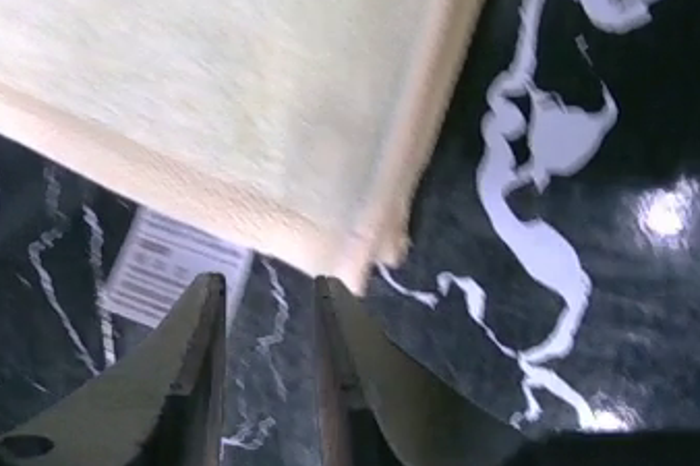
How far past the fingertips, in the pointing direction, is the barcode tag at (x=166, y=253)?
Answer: 48 mm.
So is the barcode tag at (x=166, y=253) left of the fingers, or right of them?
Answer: Left.
